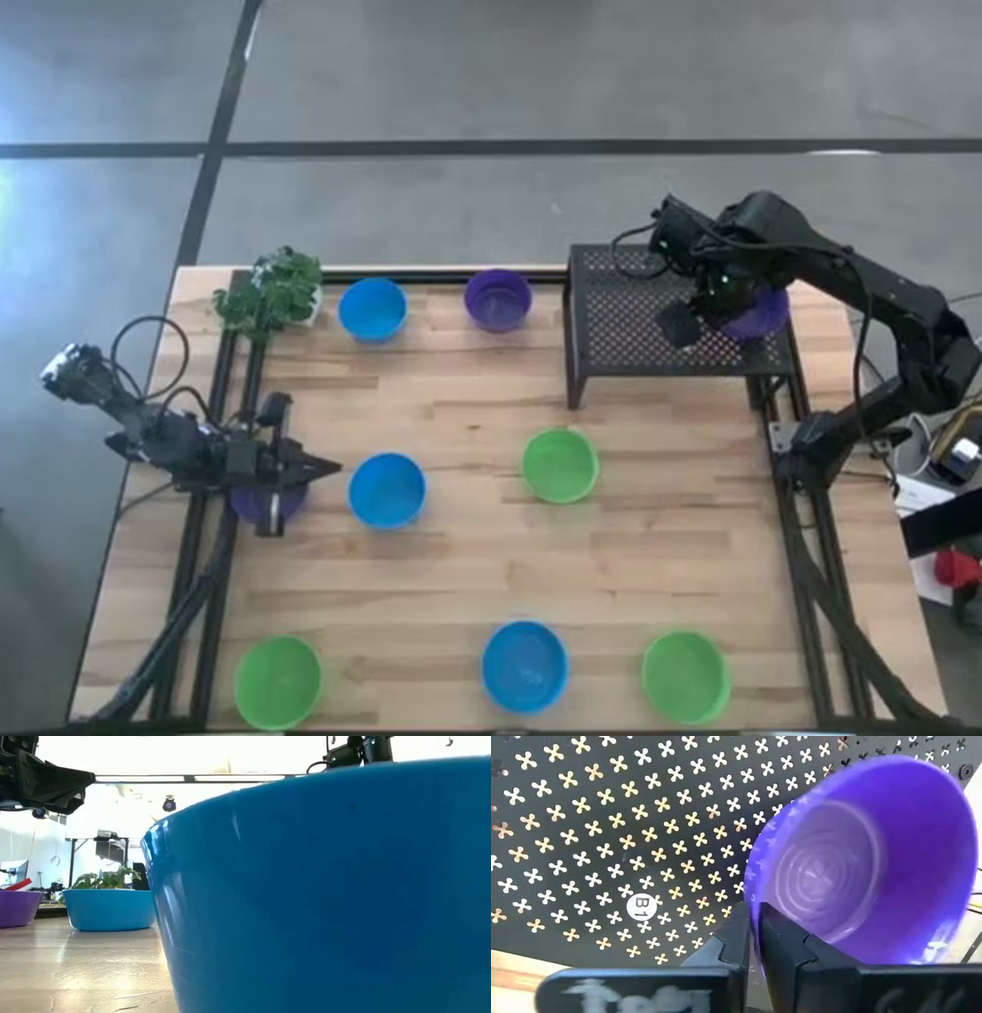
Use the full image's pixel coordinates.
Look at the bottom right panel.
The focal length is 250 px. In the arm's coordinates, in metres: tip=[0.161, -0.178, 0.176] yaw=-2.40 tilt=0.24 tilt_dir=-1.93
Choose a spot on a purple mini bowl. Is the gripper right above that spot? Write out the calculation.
Purple mini bowl: at (859, 868)
Spot straight below the gripper: (738, 889)
Offset right in the image ~ 0.073 m
Offset up in the image ~ 0.012 m
Image right, in the arm's axes = (cos(yaw), sin(yaw)) = (cos(-2.40), sin(-2.40)) = (-0.737, -0.675)
Image up, in the arm's axes = (-sin(yaw), cos(yaw)) = (0.675, -0.737)
Move = offset right * image right + offset up * image up = 0.073 * (-0.737, -0.675) + 0.012 * (0.675, -0.737) = (-0.046, -0.058) m
Goal = tip + move = (0.161, -0.178) + (-0.046, -0.058) = (0.115, -0.236) m
Distance to move = sqrt((-0.046)**2 + (-0.058)**2) = 0.074 m
Lined up (within 0.02 m)? 0.074 >= 0.02, so no
